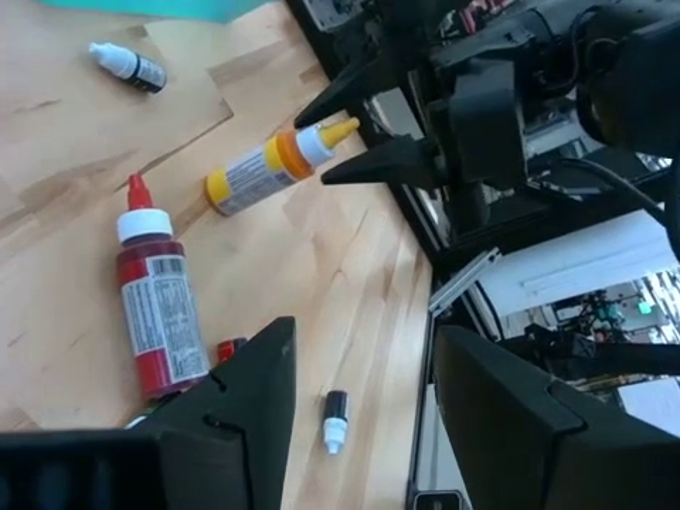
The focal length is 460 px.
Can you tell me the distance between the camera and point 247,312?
0.316 metres

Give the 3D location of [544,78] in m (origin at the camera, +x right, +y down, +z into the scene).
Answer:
(0.116, -0.100, 0.264)

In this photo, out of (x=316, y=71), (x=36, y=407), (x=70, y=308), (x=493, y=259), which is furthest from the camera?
(x=493, y=259)

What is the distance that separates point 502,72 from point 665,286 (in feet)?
12.757

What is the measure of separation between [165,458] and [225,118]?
0.370 m

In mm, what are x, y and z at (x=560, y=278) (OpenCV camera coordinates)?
(1481, 158, 3113)

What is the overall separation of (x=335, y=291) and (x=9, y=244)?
0.279m

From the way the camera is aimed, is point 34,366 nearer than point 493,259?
Yes

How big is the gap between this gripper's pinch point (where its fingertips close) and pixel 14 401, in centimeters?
15.6

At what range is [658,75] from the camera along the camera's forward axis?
206 millimetres

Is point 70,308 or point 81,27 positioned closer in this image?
point 70,308

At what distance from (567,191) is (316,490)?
1.660 ft

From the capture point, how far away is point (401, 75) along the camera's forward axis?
27.5 centimetres

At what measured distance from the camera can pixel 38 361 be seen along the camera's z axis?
0.189 meters

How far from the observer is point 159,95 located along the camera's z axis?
31.3cm

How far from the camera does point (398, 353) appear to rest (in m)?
0.512

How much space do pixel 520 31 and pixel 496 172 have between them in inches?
3.28

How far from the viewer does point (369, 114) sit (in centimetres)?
64.5

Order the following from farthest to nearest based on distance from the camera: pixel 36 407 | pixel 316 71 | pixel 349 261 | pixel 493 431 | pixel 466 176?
pixel 316 71 > pixel 349 261 > pixel 466 176 > pixel 36 407 > pixel 493 431

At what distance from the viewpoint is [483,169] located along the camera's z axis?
251mm

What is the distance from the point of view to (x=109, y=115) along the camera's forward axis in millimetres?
269

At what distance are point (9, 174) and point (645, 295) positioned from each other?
13.329 ft

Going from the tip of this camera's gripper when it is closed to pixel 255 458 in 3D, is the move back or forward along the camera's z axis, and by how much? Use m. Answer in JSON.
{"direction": "back", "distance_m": 0.039}

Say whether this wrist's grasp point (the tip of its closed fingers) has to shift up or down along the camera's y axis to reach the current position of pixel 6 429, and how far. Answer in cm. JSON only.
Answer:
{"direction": "down", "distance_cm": 4.9}

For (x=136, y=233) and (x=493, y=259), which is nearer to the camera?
(x=136, y=233)

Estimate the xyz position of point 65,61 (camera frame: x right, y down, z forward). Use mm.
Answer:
(-155, -109, 255)

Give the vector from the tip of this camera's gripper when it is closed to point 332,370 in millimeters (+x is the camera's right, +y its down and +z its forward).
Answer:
(-14, 76, 275)
